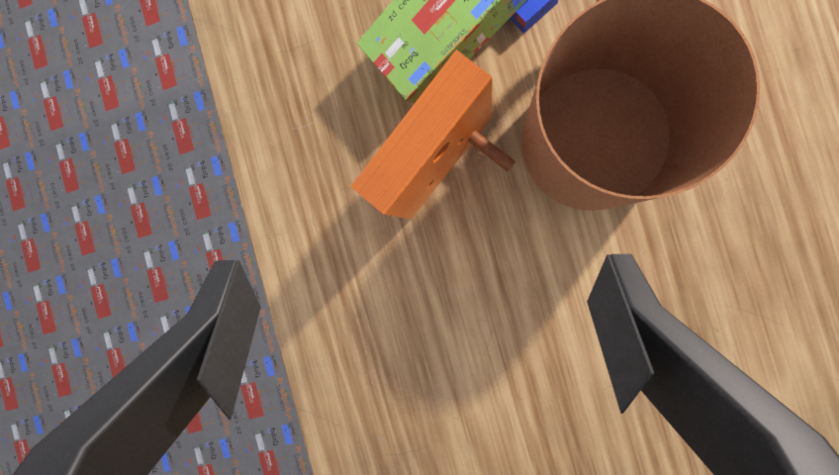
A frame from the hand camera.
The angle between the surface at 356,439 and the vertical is 90 deg.
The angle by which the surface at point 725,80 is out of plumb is 0 deg.
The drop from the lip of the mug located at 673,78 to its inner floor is 10.3 centimeters.
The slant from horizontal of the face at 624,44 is 90 deg.
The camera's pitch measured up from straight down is 9 deg.
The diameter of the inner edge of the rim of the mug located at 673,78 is 9.4 centimeters.
